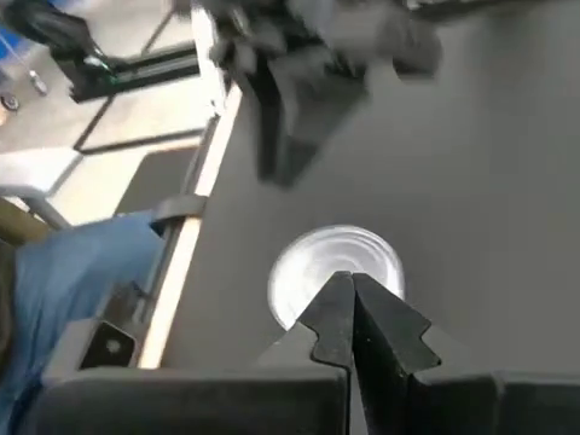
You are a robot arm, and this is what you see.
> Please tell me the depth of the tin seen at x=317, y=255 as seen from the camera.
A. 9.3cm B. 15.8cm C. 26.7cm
C
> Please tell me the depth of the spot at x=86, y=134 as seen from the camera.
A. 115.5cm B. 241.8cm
B
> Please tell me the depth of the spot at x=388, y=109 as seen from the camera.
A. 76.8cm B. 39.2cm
B
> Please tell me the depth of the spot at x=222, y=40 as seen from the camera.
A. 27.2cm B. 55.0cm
A
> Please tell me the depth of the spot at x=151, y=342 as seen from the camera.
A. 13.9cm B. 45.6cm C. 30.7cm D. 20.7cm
C
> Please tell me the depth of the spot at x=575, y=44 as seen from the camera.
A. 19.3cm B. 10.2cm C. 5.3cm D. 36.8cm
D
